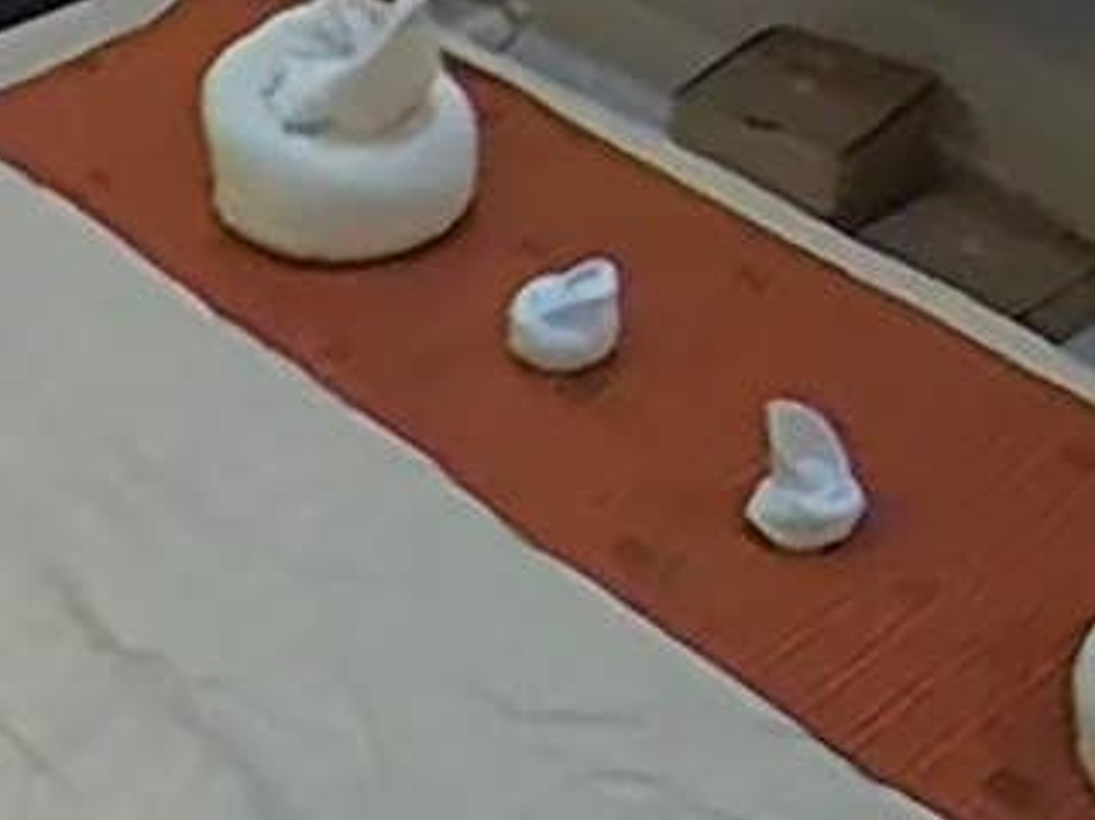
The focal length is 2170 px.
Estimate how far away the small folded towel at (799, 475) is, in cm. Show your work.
Edge pixels: (799, 400), (800, 553)
True size: about 9.2 cm
Size in the image = sqrt((800 - 799)^2 + (553 - 400)^2) = 153 px
Depth = focal length * true size / size in the image = 2170 * 9.2 / 153 = 130.5 cm
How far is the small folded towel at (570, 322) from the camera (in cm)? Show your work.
Edge pixels: (578, 262), (578, 372)
True size: about 7.1 cm
Size in the image = 372 - 262 = 110 px
Depth = focal length * true size / size in the image = 2170 * 7.1 / 110 = 140.1 cm
